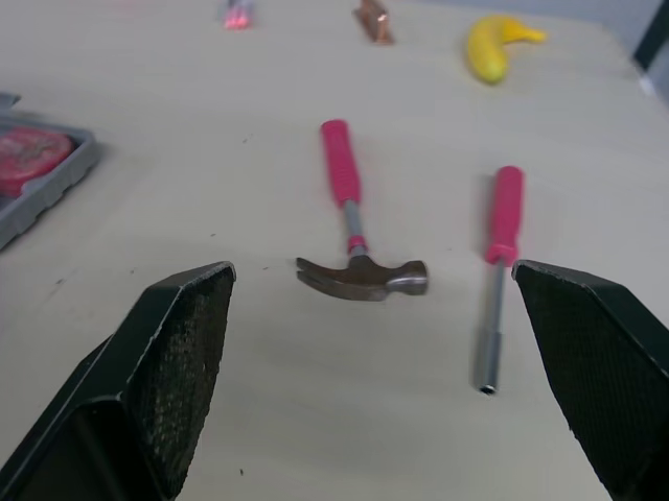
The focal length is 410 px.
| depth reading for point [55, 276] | 23 centimetres |
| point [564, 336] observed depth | 8 centimetres |
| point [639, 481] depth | 6 centimetres |
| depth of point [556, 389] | 8 centimetres |
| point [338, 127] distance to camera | 33 centimetres |
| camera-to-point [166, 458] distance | 6 centimetres |
